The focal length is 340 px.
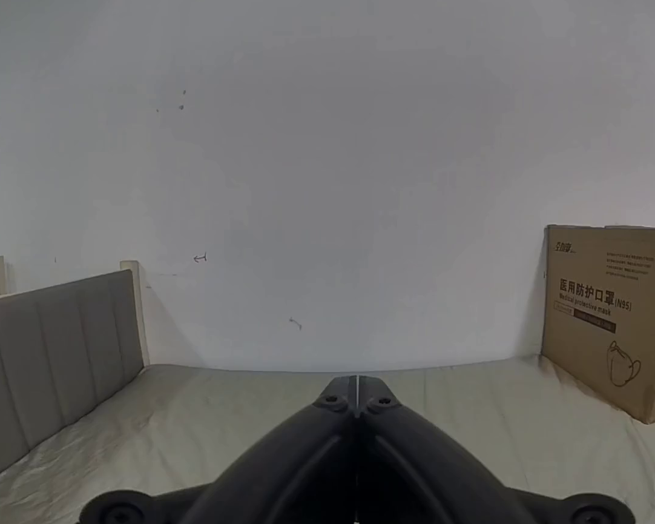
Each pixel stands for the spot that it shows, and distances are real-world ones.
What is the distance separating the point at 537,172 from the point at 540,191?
0.071 metres

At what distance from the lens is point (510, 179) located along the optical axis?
108.4 cm

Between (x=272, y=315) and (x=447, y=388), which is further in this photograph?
(x=272, y=315)

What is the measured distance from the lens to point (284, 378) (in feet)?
3.632

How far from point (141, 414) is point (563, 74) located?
186.8cm

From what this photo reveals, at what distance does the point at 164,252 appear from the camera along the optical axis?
1162mm

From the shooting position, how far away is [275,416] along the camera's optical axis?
855 mm

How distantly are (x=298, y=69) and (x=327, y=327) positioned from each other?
898mm

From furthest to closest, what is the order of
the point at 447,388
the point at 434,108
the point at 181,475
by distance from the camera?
the point at 434,108
the point at 447,388
the point at 181,475

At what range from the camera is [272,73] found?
1.077m

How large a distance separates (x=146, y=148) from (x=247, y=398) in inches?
36.73

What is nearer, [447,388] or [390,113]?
[447,388]

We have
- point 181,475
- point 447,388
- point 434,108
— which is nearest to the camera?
point 181,475

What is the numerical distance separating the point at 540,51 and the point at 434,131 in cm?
60.9

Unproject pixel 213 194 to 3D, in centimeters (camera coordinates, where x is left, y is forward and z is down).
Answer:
(39.3, 113.2, -22.6)

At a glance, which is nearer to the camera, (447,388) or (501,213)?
(447,388)

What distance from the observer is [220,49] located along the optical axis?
3.515 ft

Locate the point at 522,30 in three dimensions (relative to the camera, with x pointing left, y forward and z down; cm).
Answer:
(-75.8, 100.2, -91.0)

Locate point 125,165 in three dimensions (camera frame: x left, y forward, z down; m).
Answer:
(0.770, 1.132, -0.343)

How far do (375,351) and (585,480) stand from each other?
0.793m

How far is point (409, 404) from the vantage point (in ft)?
2.924

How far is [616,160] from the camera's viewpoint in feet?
3.429

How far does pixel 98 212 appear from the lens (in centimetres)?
115.5
